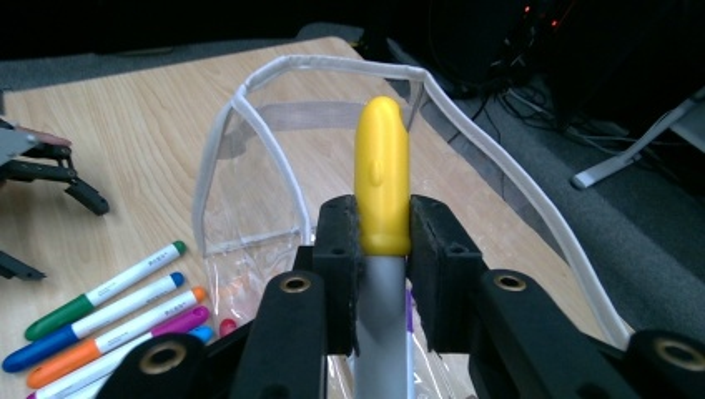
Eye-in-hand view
Q: Tap the green marker @ <88, 300> on its left side, camera view. Does the green marker @ <88, 300> end up closer or farther, relative to the yellow marker @ <383, 193>? Answer in JSON.
A: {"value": "closer"}
Q: If a robot wrongly reported which side of the green marker @ <88, 300> the yellow marker @ <383, 193> is on, what did it report, left or right? Answer in JSON.
A: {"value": "left"}
Q: Would the lens need a longer focus distance for the green marker @ <88, 300> than for the yellow marker @ <383, 193>? Answer in JSON.
A: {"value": "yes"}
